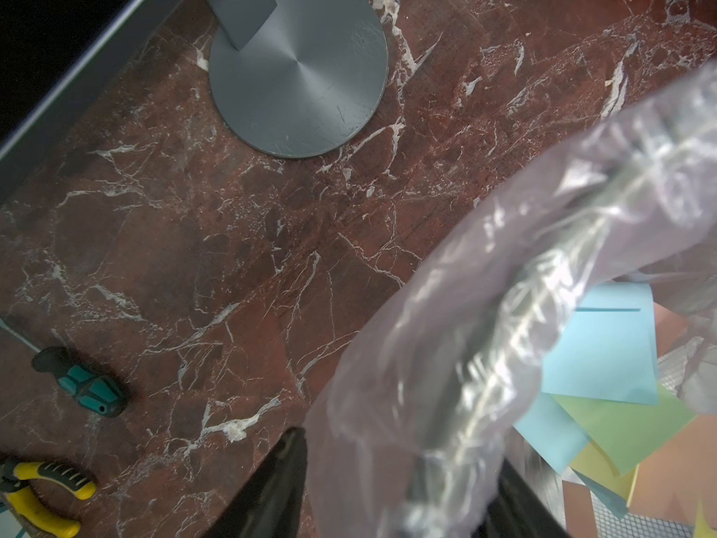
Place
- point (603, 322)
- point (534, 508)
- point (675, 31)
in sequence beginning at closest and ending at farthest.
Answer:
point (534, 508) → point (603, 322) → point (675, 31)

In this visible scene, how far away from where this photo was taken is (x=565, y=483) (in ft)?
0.693

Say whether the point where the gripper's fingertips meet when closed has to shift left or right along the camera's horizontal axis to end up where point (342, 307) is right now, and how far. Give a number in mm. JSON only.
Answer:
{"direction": "left", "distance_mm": 24}

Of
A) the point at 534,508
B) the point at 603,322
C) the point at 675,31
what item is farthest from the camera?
the point at 675,31

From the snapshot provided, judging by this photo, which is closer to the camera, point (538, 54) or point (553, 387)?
point (553, 387)

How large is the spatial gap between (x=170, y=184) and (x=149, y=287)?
0.110m

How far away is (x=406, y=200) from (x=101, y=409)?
0.367 m

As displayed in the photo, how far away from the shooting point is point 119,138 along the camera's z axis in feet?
1.208

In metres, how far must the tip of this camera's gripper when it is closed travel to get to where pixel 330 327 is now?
0.234

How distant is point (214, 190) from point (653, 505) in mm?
437

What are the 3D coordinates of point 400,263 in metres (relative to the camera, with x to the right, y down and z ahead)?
(0.047, -0.006, 0.322)

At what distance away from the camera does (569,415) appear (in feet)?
0.644

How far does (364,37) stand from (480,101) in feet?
0.471

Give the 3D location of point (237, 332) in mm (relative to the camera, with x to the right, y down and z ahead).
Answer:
(-128, 64, 337)

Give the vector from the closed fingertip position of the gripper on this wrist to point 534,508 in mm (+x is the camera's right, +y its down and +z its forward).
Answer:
(29, -3, -35)

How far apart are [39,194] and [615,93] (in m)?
0.656

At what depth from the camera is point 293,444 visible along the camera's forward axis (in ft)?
0.283

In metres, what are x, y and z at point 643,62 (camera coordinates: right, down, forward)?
(0.316, -0.214, 0.305)

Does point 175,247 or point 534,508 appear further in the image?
point 175,247

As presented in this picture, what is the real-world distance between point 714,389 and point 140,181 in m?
0.516

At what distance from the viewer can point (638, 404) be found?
0.561 feet

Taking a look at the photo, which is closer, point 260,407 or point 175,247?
point 260,407

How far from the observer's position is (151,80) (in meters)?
0.368

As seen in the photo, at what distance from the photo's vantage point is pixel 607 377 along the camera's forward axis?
0.183 m

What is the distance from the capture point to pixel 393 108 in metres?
0.334

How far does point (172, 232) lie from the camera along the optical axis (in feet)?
1.159

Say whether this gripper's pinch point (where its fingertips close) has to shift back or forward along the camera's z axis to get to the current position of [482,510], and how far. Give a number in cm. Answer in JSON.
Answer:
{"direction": "back", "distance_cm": 3.1}
